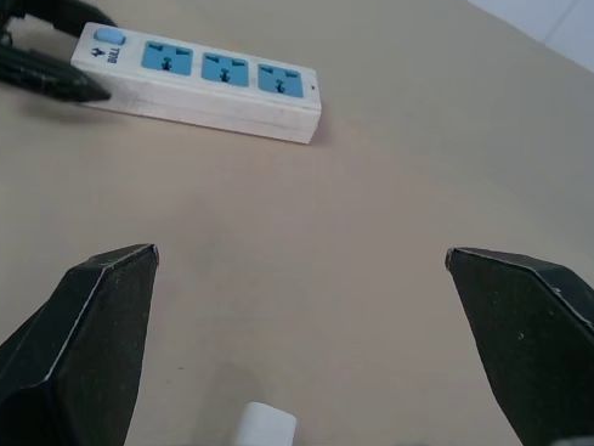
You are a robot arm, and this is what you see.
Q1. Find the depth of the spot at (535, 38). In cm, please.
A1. About 63.6 cm.

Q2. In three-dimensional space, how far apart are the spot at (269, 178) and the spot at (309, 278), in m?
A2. About 0.080 m.

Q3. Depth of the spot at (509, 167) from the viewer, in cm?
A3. About 41.0 cm.

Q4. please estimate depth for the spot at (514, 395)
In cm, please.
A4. About 8.3 cm.

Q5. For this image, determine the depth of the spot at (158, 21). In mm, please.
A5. About 377 mm.

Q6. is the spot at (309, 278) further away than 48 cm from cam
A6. No.

